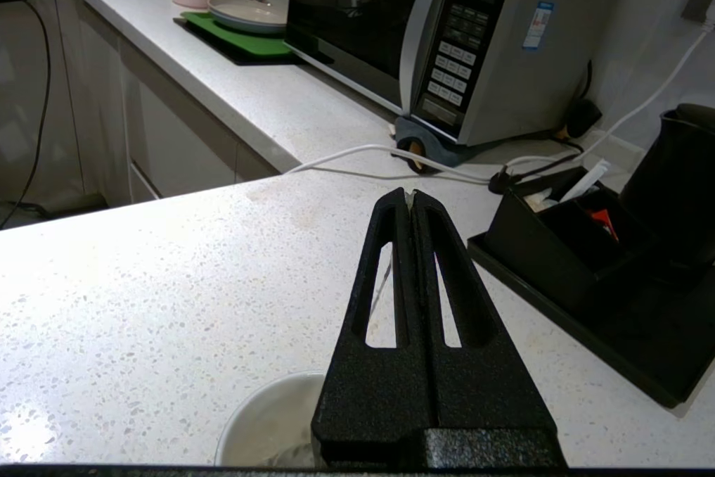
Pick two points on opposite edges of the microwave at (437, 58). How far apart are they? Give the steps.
Real size: about 53.0 cm
Endpoints: (301, 58), (591, 58)
Apparent size = 591 - 301 = 290 px
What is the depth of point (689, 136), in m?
0.486
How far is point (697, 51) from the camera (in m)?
0.732
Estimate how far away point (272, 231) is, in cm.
47.0
